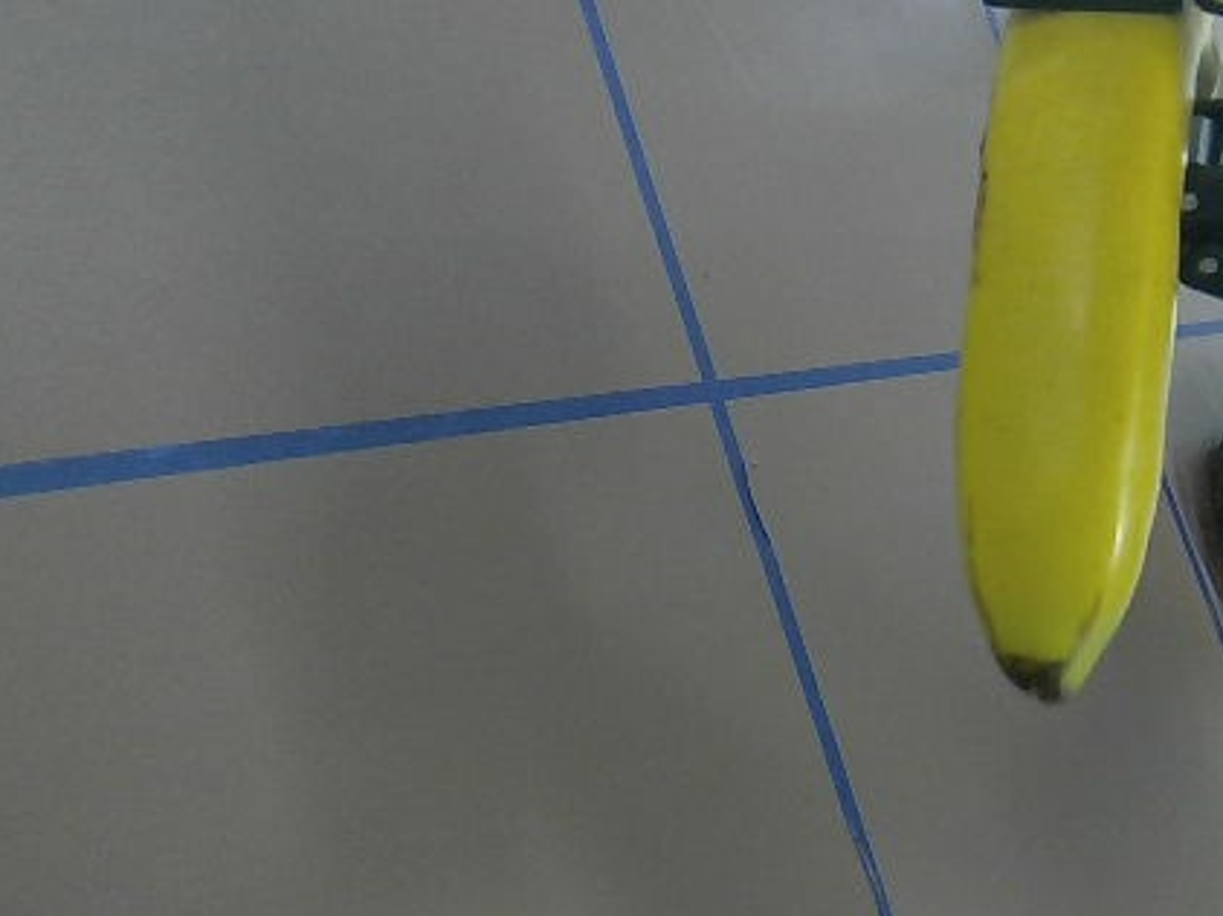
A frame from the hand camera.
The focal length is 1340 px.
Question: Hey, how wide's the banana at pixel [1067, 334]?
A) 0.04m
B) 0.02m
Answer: A)

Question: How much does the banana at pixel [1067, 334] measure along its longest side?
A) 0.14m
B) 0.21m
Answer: A)

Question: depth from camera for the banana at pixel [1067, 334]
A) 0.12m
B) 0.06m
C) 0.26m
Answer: C)

